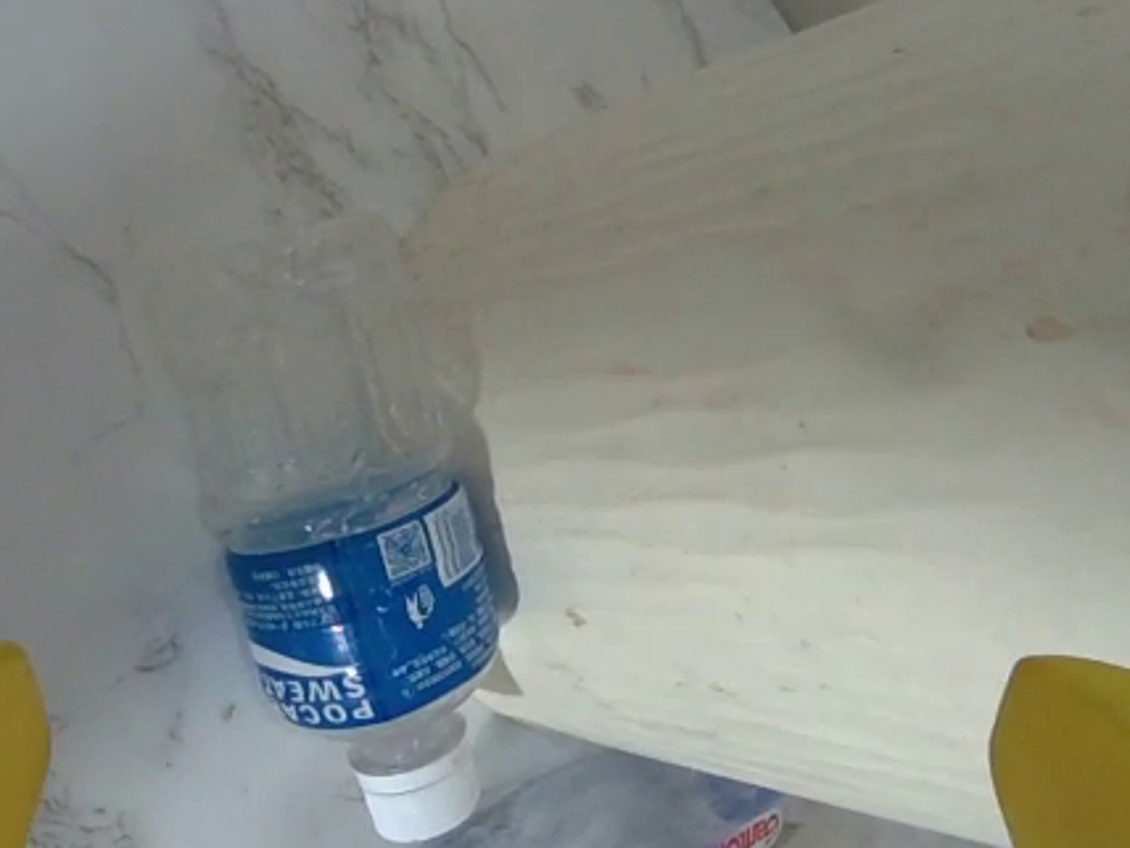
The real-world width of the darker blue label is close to fifty-nine millimetres.
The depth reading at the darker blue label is two hundred forty-one millimetres.
